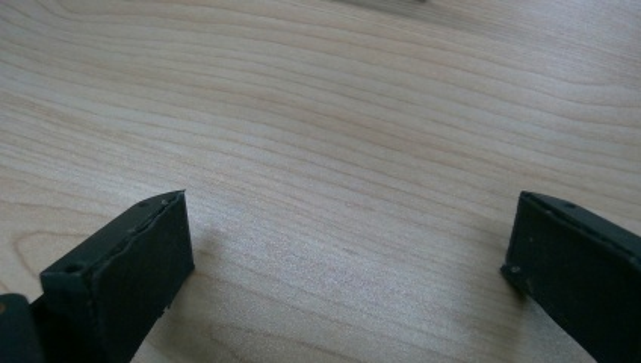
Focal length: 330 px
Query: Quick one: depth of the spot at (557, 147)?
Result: Looks like 11.7 cm.
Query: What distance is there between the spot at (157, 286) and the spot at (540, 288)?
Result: I get 8.5 cm.
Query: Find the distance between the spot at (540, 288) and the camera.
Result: Approximately 7.5 cm.
